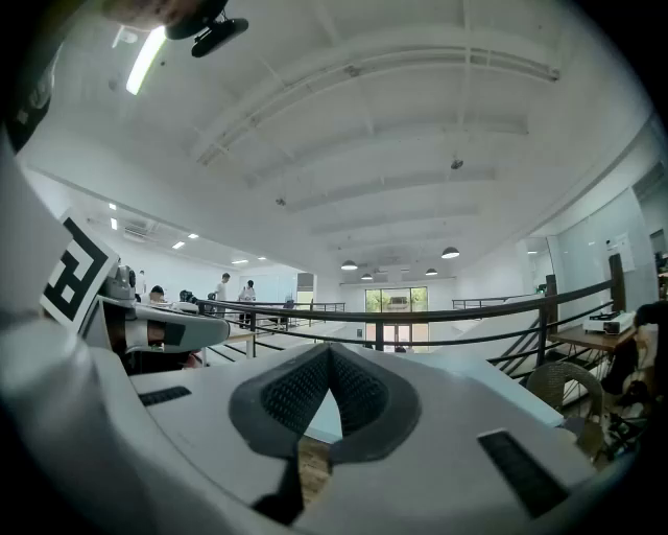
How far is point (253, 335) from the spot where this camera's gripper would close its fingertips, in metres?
1.757

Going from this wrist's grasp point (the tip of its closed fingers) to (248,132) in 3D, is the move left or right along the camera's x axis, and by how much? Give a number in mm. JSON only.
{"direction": "left", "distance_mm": 1292}

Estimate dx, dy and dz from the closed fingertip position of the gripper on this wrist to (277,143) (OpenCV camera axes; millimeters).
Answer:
(-986, -2218, 2215)

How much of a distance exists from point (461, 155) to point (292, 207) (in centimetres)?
428.8

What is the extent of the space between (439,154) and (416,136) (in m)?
0.698

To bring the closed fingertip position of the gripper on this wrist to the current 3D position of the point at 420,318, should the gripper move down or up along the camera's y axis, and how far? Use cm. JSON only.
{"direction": "down", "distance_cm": 34.4}

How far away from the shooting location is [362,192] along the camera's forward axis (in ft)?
12.066

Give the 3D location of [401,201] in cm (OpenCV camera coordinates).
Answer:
(184.6, -172.2, 388.8)

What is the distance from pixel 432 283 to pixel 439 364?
674.7cm

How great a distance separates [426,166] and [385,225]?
2.245m

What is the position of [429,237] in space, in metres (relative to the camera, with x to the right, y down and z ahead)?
(3.389, -0.957, 4.987)

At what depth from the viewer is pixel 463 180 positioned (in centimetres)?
285.8

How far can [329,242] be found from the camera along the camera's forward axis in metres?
6.163

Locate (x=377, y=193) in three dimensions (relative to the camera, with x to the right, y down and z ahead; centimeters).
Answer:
(113.9, -182.3, 376.0)

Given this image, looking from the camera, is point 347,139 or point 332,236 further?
point 332,236

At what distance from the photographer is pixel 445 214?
4.013m

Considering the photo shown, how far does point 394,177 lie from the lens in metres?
3.201

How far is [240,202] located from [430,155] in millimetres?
4282

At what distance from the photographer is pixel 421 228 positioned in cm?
475.7

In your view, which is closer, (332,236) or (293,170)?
(293,170)

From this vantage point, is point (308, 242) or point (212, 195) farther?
point (308, 242)

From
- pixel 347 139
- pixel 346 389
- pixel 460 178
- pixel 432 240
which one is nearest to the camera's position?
pixel 346 389

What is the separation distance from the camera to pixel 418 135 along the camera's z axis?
2.075 m

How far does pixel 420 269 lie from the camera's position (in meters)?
6.446

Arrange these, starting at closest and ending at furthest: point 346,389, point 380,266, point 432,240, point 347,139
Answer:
point 346,389 → point 347,139 → point 432,240 → point 380,266

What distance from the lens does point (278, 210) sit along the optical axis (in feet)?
14.149

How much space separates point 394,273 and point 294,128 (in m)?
6.319
